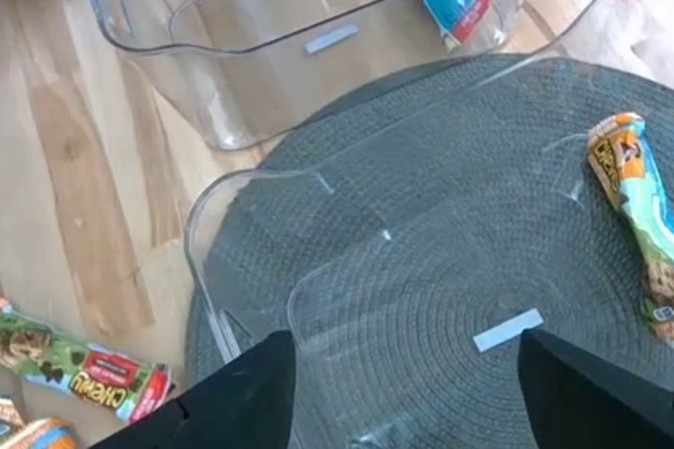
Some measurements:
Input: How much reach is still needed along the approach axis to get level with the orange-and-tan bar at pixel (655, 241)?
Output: 16 cm.
